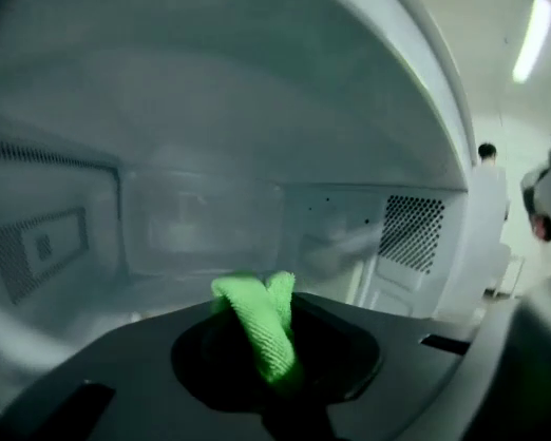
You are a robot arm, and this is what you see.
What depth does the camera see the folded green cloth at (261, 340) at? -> 7.8 cm.
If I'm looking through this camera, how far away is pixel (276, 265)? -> 32.4 cm.
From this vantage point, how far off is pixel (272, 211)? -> 30.1 cm.
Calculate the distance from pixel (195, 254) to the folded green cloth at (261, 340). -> 22.5 cm.
